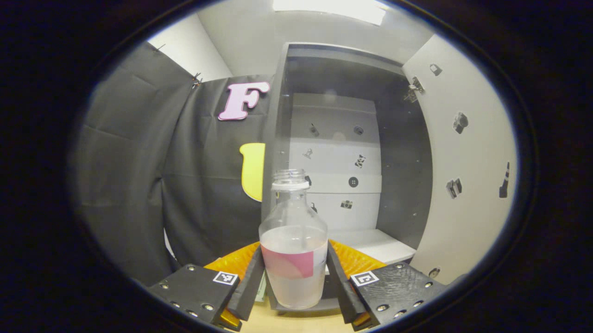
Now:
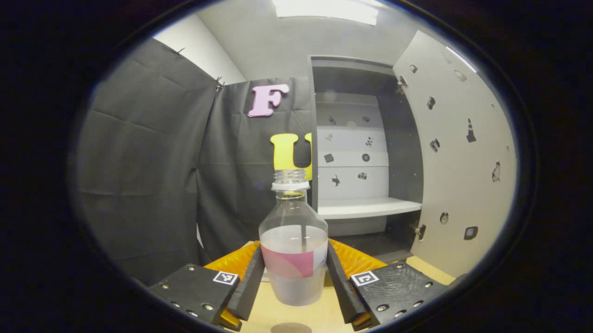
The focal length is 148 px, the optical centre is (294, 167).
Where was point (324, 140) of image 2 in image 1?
[301, 157]
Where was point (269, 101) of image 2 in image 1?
[244, 102]
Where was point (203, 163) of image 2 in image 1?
[168, 173]
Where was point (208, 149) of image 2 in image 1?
[174, 157]
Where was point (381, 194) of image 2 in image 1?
[366, 226]
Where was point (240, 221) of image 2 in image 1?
[208, 238]
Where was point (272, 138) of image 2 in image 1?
[242, 148]
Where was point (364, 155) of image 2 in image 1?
[351, 179]
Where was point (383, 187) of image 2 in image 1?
[370, 218]
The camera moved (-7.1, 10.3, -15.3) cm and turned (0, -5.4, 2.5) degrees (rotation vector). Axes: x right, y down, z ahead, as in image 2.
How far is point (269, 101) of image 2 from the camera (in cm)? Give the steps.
In image 1: (244, 102)
Lens distortion: too large to triangulate
Estimated depth ≈ 102.5 cm
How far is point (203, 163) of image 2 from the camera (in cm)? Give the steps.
In image 1: (168, 173)
Lens distortion: too large to triangulate
Estimated depth ≈ 90.8 cm
